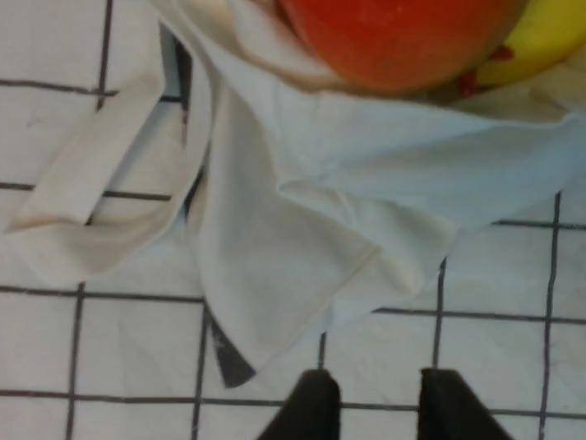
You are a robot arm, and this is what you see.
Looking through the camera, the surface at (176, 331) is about 30 centimetres away.
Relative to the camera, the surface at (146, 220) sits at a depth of 30 centimetres.
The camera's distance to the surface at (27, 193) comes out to 31 centimetres.
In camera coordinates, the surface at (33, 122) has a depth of 31 centimetres.
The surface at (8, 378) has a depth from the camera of 30 centimetres.
